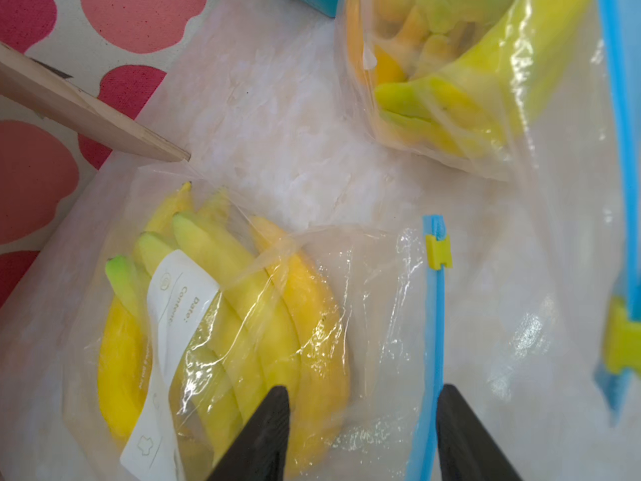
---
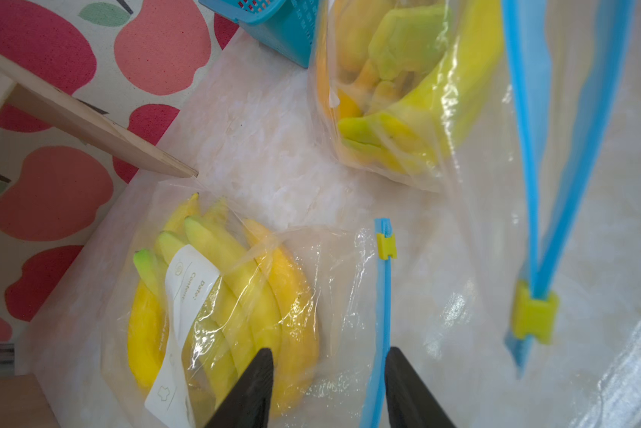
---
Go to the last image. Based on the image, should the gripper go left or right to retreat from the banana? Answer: right
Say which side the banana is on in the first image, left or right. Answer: left
